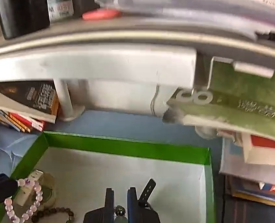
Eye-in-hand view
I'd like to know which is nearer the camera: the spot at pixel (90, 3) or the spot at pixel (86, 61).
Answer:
the spot at pixel (86, 61)
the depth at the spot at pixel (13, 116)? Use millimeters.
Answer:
approximately 417 mm
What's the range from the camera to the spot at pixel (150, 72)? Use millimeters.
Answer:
approximately 143 mm
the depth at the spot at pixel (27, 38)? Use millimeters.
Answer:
approximately 185 mm
